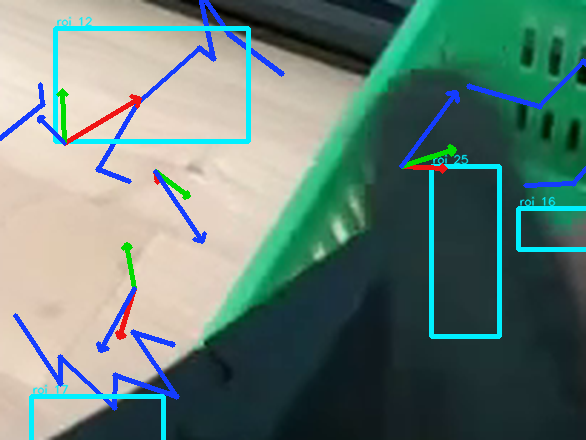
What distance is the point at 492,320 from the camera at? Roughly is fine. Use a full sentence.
The depth of the point at 492,320 is 126 millimeters.
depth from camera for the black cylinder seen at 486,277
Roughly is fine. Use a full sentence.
The camera's distance to the black cylinder seen at 486,277 comes out to 132 millimeters.
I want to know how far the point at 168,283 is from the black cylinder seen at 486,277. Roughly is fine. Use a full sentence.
The vector from the point at 168,283 to the black cylinder seen at 486,277 has a length of 122 millimeters.
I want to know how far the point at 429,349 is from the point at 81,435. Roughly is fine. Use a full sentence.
distance from the point at 429,349 to the point at 81,435 is roughly 68 millimeters
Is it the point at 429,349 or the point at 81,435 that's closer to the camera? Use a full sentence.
In the comparison between the point at 429,349 and the point at 81,435, the closer to the camera is the point at 81,435.
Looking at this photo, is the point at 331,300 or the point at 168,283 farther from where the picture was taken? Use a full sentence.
Of the point at 331,300 and the point at 168,283, the one farther from the camera is the point at 168,283.
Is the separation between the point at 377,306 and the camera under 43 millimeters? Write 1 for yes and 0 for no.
0
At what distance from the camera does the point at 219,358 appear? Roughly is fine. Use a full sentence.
The point at 219,358 has a depth from the camera of 76 millimeters.
